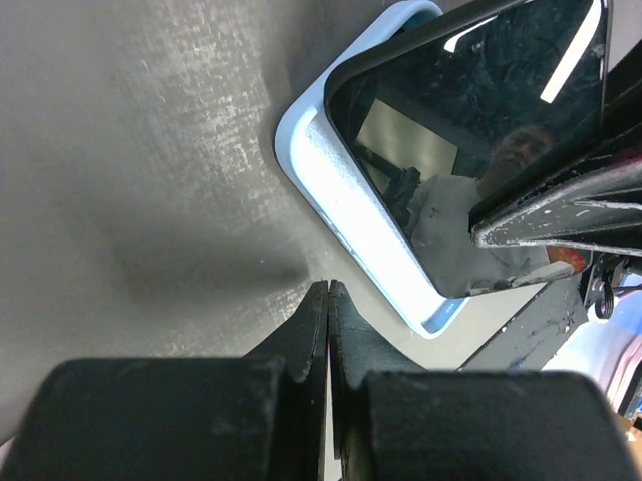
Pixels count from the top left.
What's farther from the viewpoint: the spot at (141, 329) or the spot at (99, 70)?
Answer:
The spot at (141, 329).
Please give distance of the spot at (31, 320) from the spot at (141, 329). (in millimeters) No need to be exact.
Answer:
28 millimetres.
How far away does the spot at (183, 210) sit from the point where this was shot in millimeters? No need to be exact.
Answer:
113 millimetres.
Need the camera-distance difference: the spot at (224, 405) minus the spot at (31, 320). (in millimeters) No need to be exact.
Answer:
-67 millimetres.
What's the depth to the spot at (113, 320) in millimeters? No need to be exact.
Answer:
112 millimetres.
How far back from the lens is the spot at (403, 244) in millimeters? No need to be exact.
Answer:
179 millimetres.
